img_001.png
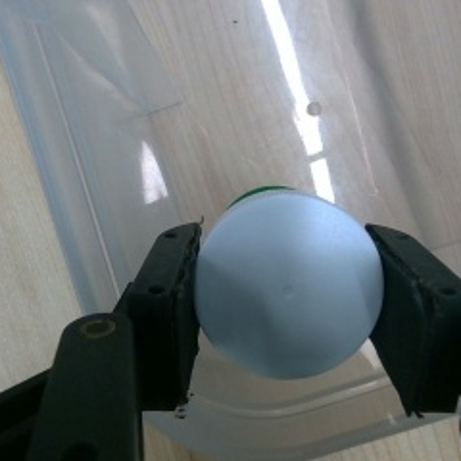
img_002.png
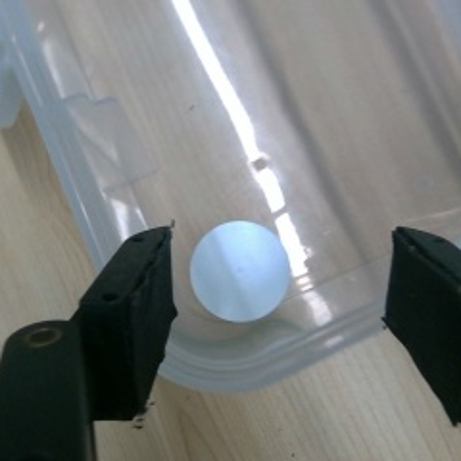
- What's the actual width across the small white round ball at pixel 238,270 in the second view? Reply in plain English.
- From the image, the width of the small white round ball at pixel 238,270 in the second view is estimated at 3.9 cm.
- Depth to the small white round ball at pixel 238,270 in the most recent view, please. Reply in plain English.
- The small white round ball at pixel 238,270 in the most recent view lies at roughly 16.1 cm from the camera.
